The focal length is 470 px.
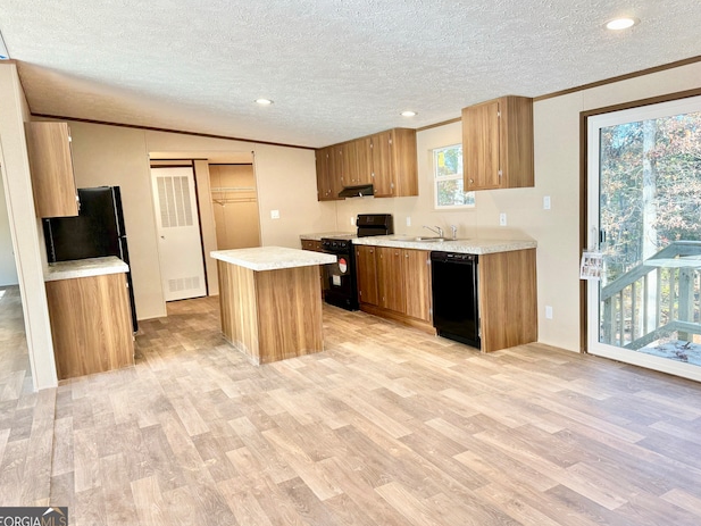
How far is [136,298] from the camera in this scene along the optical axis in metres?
5.96

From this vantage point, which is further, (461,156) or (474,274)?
(461,156)

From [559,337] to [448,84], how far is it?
2342 mm

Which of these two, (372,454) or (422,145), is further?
(422,145)

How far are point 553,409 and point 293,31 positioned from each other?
2725 mm

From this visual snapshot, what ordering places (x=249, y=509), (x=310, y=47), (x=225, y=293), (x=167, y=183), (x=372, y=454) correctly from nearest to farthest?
1. (x=249, y=509)
2. (x=372, y=454)
3. (x=310, y=47)
4. (x=225, y=293)
5. (x=167, y=183)

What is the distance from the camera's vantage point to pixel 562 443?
8.25 feet

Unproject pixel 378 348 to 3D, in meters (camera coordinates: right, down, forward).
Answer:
(0.26, 0.78, 4.36)

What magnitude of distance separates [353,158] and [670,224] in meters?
3.79

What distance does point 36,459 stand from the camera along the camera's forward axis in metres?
2.57

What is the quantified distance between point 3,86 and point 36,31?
0.76m

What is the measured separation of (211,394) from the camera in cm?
342

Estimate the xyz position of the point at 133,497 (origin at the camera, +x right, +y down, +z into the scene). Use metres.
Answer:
(-1.01, 1.09, 2.22)

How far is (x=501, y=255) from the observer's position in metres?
4.06

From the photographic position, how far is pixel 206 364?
4127mm

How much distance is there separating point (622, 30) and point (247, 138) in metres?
4.79

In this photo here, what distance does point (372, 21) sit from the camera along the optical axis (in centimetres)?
251

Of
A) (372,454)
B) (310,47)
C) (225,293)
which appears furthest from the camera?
(225,293)

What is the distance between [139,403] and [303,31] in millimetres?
2670

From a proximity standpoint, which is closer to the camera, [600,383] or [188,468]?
[188,468]

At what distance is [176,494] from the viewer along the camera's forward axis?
7.28 feet

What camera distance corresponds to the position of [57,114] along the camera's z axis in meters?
5.20

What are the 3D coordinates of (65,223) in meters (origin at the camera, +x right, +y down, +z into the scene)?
(-2.92, -0.41, 4.85)
